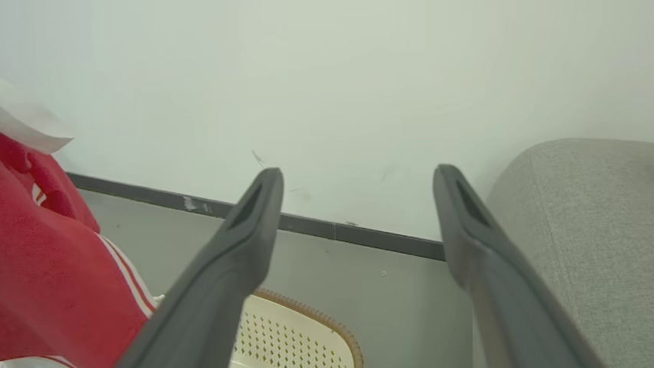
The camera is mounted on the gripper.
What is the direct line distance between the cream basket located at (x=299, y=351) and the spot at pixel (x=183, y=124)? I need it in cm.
47.4

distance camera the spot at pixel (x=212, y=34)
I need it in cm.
61.1

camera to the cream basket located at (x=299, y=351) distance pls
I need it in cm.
52.9

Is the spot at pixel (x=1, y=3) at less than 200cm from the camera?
yes

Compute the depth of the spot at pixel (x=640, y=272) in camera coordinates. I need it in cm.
26.7

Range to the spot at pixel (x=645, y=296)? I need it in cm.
25.3

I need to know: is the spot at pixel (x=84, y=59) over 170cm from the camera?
no

